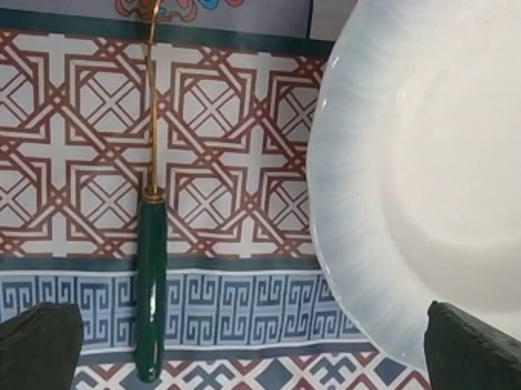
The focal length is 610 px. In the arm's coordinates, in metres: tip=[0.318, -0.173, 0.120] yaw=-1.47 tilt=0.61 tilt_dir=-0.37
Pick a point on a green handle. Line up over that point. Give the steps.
Green handle: at (151, 221)
Spot straight below the gripper: (174, 205)
Gap right in the picture ≈ -0.010 m
Gap up in the picture ≈ -0.004 m
Picture right, in the arm's axes = (cos(yaw), sin(yaw)) = (cos(-1.47), sin(-1.47)) = (0.101, -0.995)
Picture up, in the arm's axes = (-sin(yaw), cos(yaw)) = (0.995, 0.101)
Move = gap right × picture right + gap up × picture up = -0.010 × (0.101, -0.995) + (-0.004) × (0.995, 0.101) = (-0.005, 0.010) m
Target = tip + move = (0.318, -0.173) + (-0.005, 0.010) = (0.313, -0.163) m
Distance to move = √((-0.005)² + 0.010²) = 0.011 m
Lined up already (within 0.02 m)? 0.011 < 0.02, so yes
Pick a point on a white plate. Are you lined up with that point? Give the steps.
White plate: at (520, 155)
Spot straight below the gripper: (174, 205)
Gap right in the picture ≈ 0.153 m
Gap up in the picture ≈ 0.014 m
Picture right, in the arm's axes = (cos(yaw), sin(yaw)) = (cos(-1.47), sin(-1.47)) = (0.101, -0.995)
Picture up, in the arm's axes = (-sin(yaw), cos(yaw)) = (0.995, 0.101)
Move = gap right × picture right + gap up × picture up = 0.153 × (0.101, -0.995) + 0.014 × (0.995, 0.101) = (0.029, -0.151) m
Target = tip + move = (0.318, -0.173) + (0.029, -0.151) = (0.347, -0.324) m
Distance to move = √(0.029² + (-0.151)²) = 0.154 m
Lined up (within 0.02 m)? 0.154 ≥ 0.02, so no
